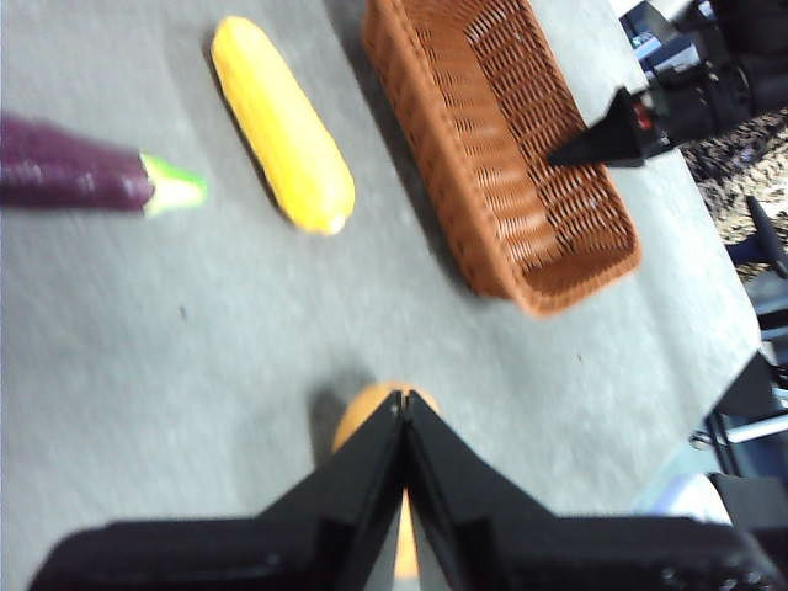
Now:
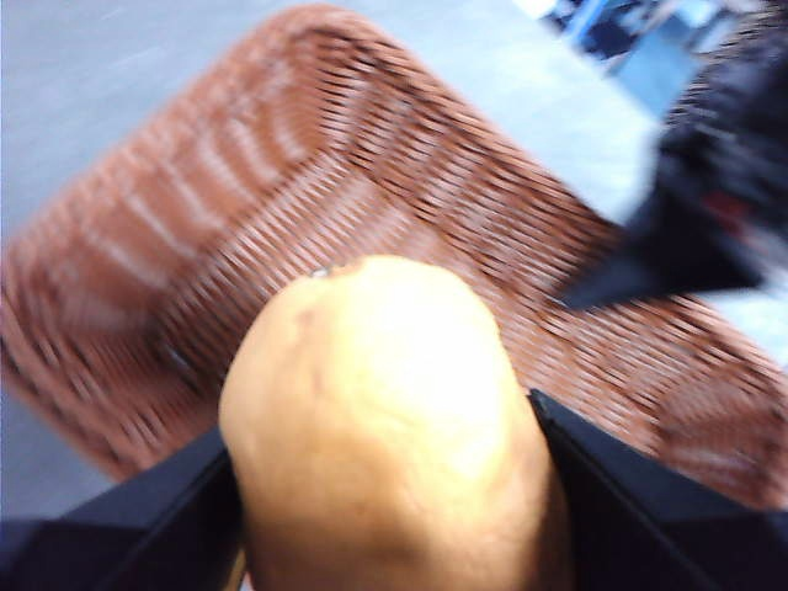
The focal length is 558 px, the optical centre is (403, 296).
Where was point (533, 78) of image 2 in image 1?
[620, 78]
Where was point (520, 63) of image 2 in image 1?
[613, 61]
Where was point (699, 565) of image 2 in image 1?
on the gripper
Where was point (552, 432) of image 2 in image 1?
moved
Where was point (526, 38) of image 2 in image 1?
[619, 44]
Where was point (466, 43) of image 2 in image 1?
[580, 24]
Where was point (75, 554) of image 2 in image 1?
on the gripper
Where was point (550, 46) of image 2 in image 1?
[633, 60]
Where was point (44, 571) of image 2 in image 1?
on the gripper
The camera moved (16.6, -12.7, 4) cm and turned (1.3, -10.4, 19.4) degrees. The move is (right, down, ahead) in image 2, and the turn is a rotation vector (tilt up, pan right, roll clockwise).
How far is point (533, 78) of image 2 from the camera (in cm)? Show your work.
In image 1: (620, 78)
Lens distortion: small
Without the rotation = (620, 78) rotated by (-1.3, 10.4, -19.4) degrees = (649, -5)
Shift in x = 649 − 533 = 116 px
Pixels from centre = 649 − 403 = 246 px
Depth = (focal length × move right − pixels from centre × move ahead) / shift = (558 × 16.6 − 246 × 4) / 116 = (9262.8 − 984) / 116 = 8278.8 / 116 = 71.4 cm
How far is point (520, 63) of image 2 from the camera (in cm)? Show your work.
In image 1: (613, 61)
Lens distortion: small
Without the rotation = (613, 61) rotated by (-1.3, 10.4, -19.4) degrees = (635, -19)
Shift in x = 635 − 520 = 115 px
Pixels from centre = 635 − 403 = 232 px
Depth = (focal length × move right − pixels from centre × move ahead) / shift = (558 × 16.6 − 232 × 4) / 115 = (9262.8 − 928) / 115 = 8334.8 / 115 = 72.5 cm
